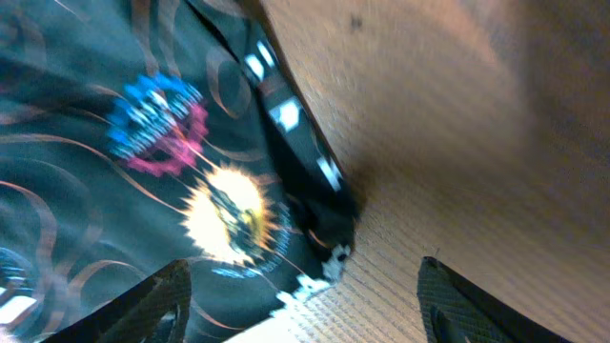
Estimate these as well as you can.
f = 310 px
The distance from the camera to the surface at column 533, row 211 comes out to 4.8 in.
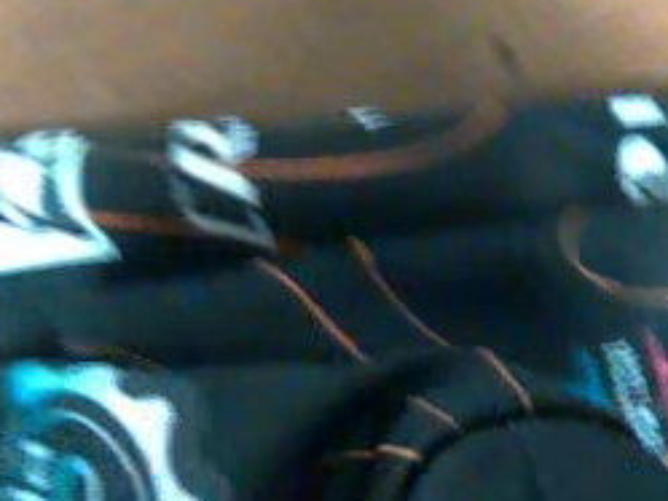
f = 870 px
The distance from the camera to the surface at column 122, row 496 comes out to 4.3 in.
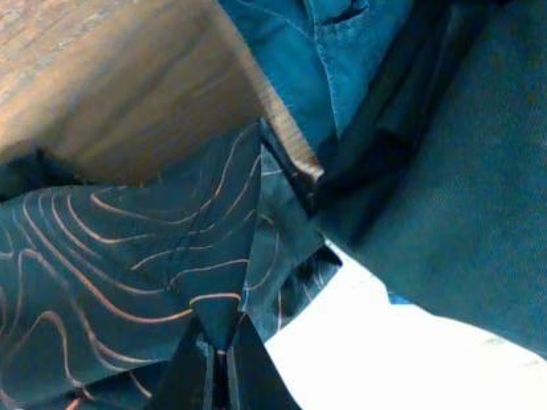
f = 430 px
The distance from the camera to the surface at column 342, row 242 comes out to 7.8 in.
